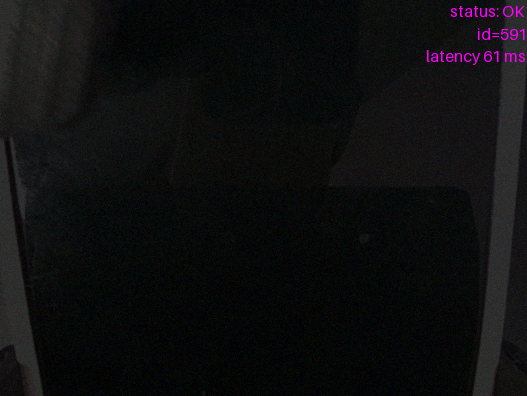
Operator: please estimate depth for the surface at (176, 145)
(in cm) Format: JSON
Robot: {"answer_cm": 8.0}
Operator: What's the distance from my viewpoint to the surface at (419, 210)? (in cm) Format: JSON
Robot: {"answer_cm": 8.3}
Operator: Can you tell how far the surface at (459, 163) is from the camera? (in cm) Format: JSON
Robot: {"answer_cm": 8.2}
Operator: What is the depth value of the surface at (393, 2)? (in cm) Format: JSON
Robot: {"answer_cm": 7.7}
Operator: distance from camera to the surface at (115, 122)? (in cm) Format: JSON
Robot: {"answer_cm": 7.9}
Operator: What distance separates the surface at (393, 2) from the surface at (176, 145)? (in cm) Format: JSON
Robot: {"answer_cm": 3.7}
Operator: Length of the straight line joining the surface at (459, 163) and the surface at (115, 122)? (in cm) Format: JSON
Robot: {"answer_cm": 5.1}
